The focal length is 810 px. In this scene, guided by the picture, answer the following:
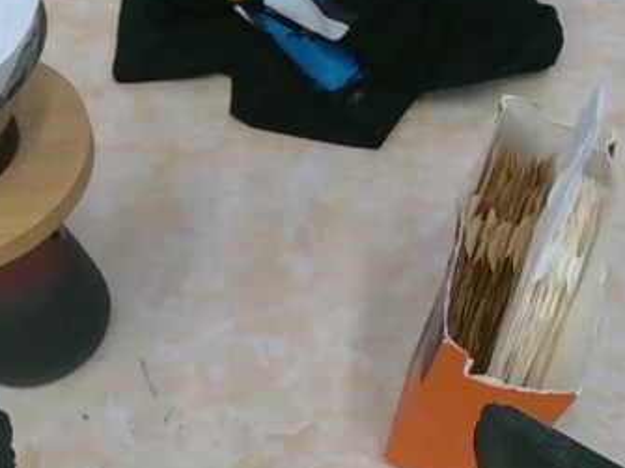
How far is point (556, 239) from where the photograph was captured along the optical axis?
1.128 feet

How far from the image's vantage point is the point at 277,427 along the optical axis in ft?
1.37

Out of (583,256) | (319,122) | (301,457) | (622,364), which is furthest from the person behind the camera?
(319,122)

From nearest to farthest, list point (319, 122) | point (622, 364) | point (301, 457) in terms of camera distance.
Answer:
1. point (301, 457)
2. point (622, 364)
3. point (319, 122)

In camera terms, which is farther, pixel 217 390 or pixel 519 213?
pixel 217 390

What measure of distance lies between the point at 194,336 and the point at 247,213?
0.09m

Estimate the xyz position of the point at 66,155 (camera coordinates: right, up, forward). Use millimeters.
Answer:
(-102, 32, 334)

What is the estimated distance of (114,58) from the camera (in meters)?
0.58

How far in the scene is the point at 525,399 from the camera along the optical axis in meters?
0.30

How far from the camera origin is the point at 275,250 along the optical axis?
1.584 feet

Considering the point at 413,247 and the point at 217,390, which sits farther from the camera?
the point at 413,247

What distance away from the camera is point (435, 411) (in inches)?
13.35

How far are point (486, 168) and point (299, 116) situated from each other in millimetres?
193

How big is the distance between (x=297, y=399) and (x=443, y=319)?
0.471ft

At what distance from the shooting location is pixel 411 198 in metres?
0.51

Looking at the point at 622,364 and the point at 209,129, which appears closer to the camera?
the point at 622,364

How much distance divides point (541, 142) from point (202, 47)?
0.28 metres

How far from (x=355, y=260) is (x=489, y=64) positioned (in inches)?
6.49

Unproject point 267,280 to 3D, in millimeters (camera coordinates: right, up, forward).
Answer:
(-27, -28, 471)

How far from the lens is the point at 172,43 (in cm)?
57.1

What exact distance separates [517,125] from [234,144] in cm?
21.2

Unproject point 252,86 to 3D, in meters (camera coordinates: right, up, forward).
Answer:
(-0.040, 0.097, 0.546)

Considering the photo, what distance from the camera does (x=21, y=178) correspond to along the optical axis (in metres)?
0.33
